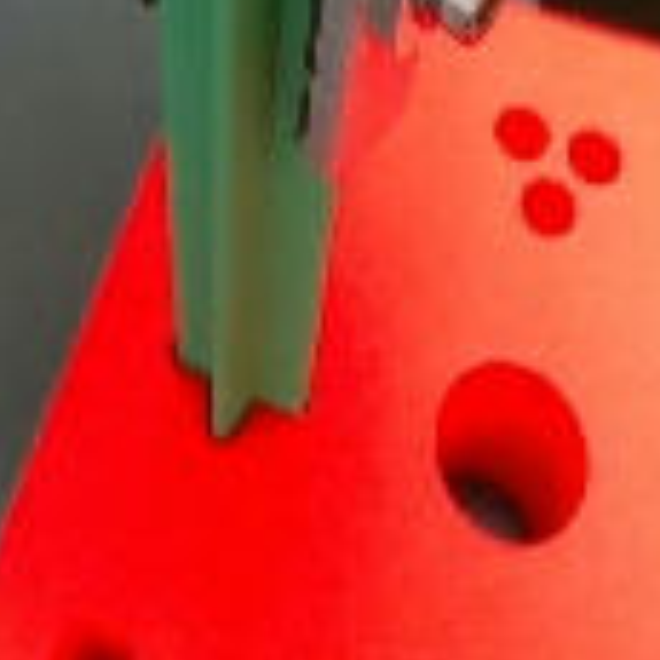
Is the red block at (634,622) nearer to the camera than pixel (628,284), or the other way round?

the red block at (634,622)

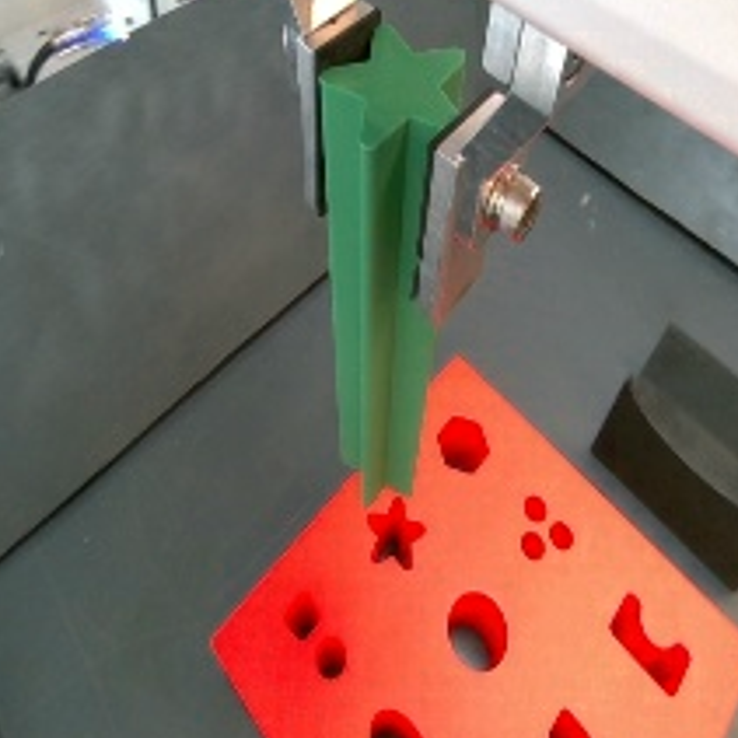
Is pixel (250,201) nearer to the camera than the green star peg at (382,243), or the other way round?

the green star peg at (382,243)

